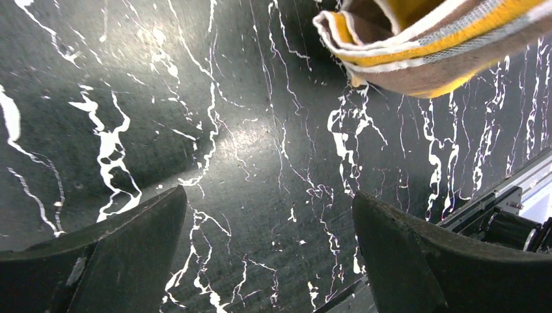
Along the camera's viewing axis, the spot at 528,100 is 44.8 centimeters out.
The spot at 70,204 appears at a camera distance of 17.8 centimeters.
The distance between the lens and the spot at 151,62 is 18.1 centimeters.
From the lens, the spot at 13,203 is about 16.4 centimeters away.
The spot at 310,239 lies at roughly 28.6 centimeters from the camera.
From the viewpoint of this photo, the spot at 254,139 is 23.0 centimeters away.
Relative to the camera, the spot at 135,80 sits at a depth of 17.9 centimeters.
